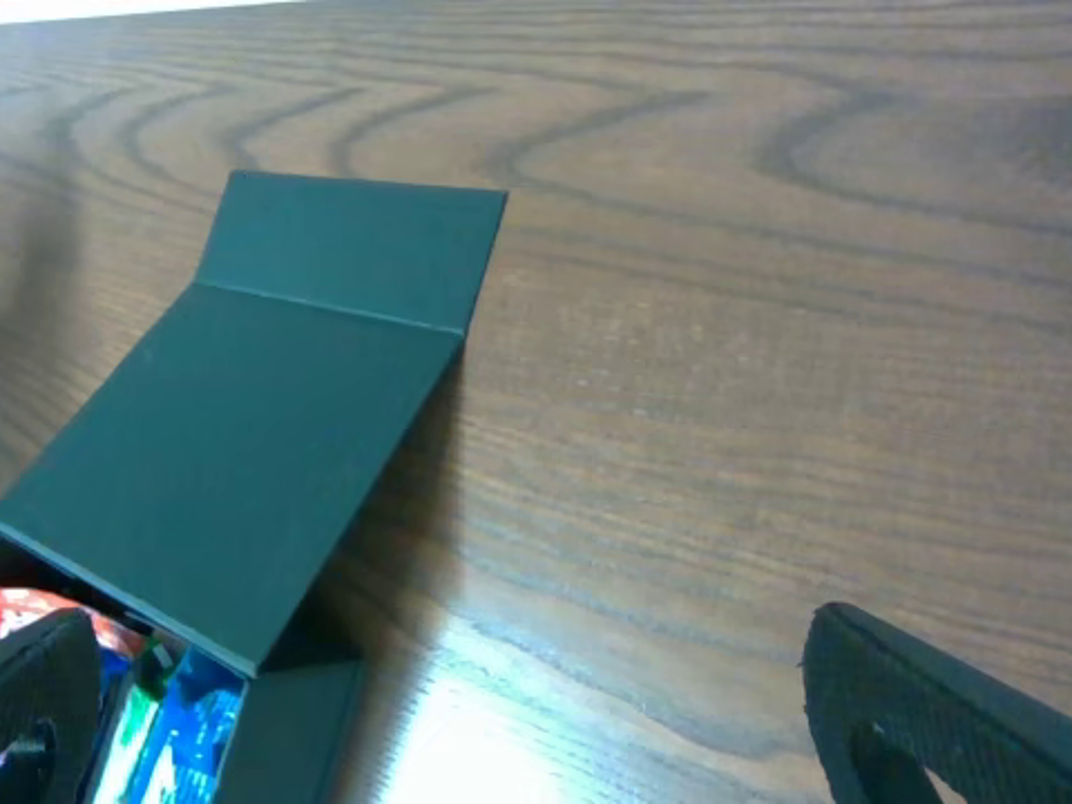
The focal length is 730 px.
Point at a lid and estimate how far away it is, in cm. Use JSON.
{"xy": [188, 499], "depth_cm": 34.7}
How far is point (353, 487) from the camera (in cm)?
32.5
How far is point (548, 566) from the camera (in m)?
0.32
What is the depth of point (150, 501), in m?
0.35
